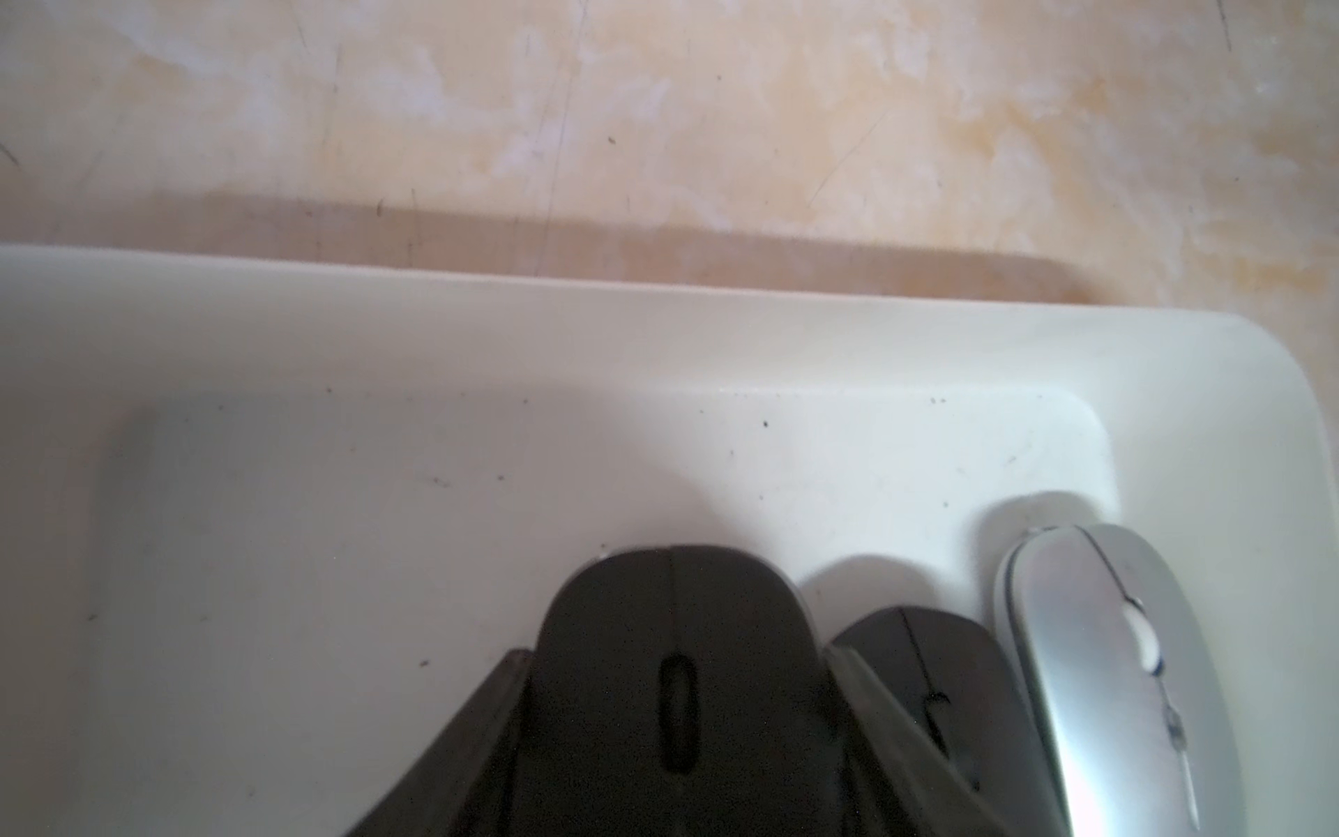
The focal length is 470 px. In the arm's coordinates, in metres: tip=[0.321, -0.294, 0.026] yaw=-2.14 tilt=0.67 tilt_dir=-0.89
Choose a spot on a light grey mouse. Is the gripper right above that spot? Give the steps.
Light grey mouse: pixel (1095, 620)
Going straight down, the gripper lands at: (674, 679)
Gap right in the image: about 0.101 m
Gap up in the image: about 0.006 m
Image right, in the arm's axes = (cos(yaw), sin(yaw)) = (cos(-2.14), sin(-2.14)) = (-0.539, -0.842)
Image up, in the arm's axes = (-sin(yaw), cos(yaw)) = (0.842, -0.539)
Move = gap right * image right + gap up * image up = 0.101 * (-0.539, -0.842) + 0.006 * (0.842, -0.539) = (-0.049, -0.088) m
Goal = tip + move = (0.321, -0.294) + (-0.049, -0.088) = (0.272, -0.382) m
Distance to move = sqrt((-0.049)^2 + (-0.088)^2) = 0.101 m
Lined up (within 0.02 m)? 0.101 >= 0.02, so no
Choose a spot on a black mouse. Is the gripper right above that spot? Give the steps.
Black mouse: pixel (936, 658)
Going straight down, the gripper lands at: (674, 679)
Gap right in the image: about 0.056 m
Gap up in the image: about 0.001 m
Image right, in the arm's axes = (cos(yaw), sin(yaw)) = (cos(-2.14), sin(-2.14)) = (-0.539, -0.842)
Image up, in the arm's axes = (-sin(yaw), cos(yaw)) = (0.842, -0.539)
Move = gap right * image right + gap up * image up = 0.056 * (-0.539, -0.842) + 0.001 * (0.842, -0.539) = (-0.029, -0.048) m
Goal = tip + move = (0.321, -0.294) + (-0.029, -0.048) = (0.292, -0.342) m
Distance to move = sqrt((-0.029)^2 + (-0.048)^2) = 0.056 m
Lined up (within 0.02 m)? 0.056 >= 0.02, so no
